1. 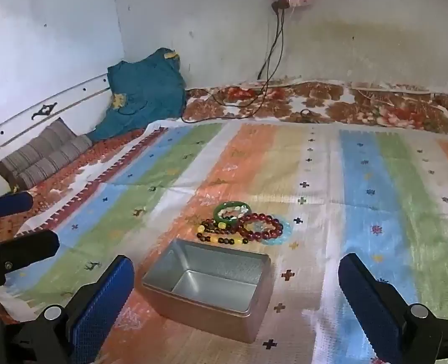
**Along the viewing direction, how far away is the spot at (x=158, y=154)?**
Roughly 78.6 cm

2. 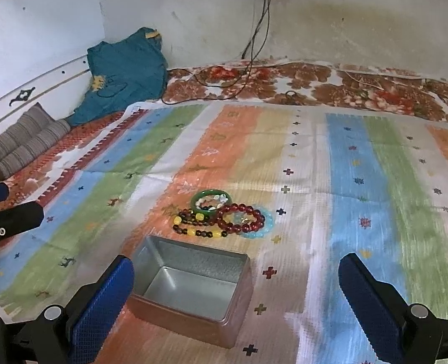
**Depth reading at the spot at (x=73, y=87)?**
Roughly 105.5 cm

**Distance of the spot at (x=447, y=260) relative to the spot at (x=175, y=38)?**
Roughly 131.3 cm

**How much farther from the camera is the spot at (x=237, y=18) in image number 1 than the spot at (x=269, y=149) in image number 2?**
42.6 cm

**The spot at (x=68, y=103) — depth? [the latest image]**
Roughly 103.0 cm

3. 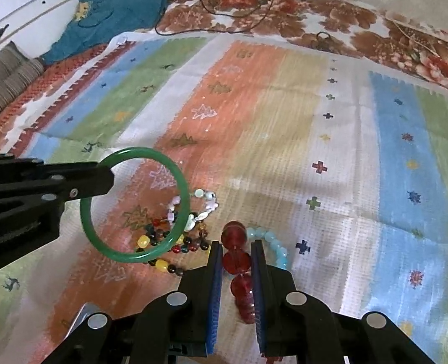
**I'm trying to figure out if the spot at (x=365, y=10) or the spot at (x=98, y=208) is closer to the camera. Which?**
The spot at (x=98, y=208)

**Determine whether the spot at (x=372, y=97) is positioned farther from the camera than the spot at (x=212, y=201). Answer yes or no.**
Yes

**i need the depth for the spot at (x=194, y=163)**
Roughly 34.1 cm

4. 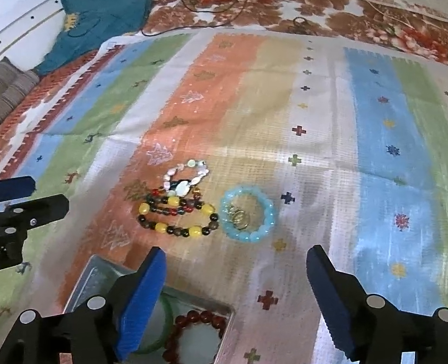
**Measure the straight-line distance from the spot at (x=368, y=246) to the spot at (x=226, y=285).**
Roughly 15.7 cm

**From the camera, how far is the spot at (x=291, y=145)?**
Roughly 33.5 cm

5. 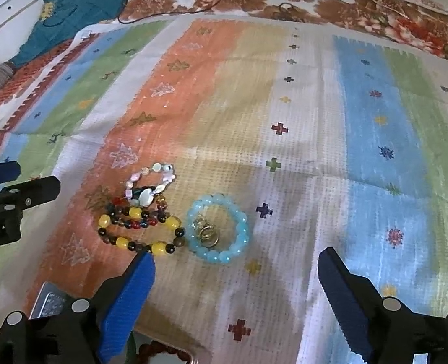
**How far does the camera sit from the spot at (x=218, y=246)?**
Roughly 23.9 cm

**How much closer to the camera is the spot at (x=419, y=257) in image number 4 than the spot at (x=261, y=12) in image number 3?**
43.6 cm

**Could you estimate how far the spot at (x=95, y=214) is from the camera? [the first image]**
Roughly 55.3 cm

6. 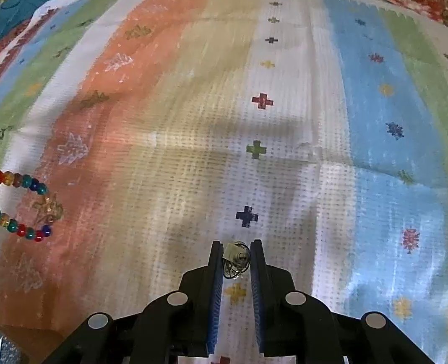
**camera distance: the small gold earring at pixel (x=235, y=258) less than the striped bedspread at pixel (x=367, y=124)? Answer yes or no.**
Yes

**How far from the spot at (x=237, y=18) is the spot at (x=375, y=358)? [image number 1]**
Roughly 124.7 cm

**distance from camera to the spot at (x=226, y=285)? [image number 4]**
Roughly 24.5 cm

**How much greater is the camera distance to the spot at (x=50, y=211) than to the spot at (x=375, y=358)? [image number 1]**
Roughly 37.7 cm

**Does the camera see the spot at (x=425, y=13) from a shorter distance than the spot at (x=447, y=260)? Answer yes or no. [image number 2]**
No

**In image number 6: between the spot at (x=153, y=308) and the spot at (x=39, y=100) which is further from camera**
The spot at (x=39, y=100)

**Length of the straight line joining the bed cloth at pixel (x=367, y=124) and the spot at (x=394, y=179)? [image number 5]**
Roughly 9.0 cm

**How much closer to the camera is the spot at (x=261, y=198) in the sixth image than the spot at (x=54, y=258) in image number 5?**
4.2 cm

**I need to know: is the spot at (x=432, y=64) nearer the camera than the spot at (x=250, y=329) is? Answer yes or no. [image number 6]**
No

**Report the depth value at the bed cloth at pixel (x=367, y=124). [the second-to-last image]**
Roughly 30.7 cm

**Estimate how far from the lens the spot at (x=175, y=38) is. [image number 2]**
Roughly 111.1 cm

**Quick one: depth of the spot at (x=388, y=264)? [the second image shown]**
Roughly 30.2 cm

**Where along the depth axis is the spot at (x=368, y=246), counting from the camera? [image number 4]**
Roughly 24.0 cm

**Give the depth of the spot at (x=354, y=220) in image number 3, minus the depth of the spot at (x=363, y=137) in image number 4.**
-6.3 cm

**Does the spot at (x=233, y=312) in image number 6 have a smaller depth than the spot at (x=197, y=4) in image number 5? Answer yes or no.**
Yes

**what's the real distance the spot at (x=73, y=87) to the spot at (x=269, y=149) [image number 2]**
Roughly 105.1 cm

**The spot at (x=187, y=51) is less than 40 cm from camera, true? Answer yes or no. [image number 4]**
No

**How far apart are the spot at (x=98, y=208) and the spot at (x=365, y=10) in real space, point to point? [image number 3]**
Roughly 86.3 cm

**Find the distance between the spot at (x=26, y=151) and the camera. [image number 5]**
Roughly 34.9 cm

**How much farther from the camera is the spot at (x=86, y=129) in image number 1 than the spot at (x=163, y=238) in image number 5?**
88.7 cm

